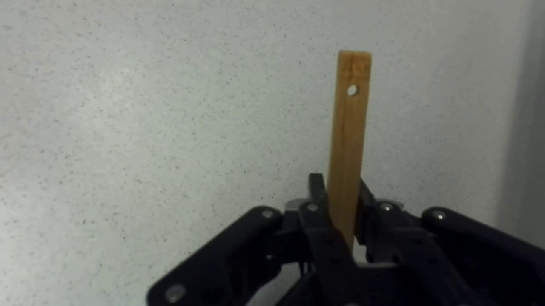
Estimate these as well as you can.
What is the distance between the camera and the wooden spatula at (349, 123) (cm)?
13.0 centimetres

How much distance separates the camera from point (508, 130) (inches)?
18.0 inches

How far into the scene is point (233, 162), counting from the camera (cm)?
29.6 centimetres

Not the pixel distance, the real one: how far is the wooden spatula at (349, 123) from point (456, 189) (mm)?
336 millimetres

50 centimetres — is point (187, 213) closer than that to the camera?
yes

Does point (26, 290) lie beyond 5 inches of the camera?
yes

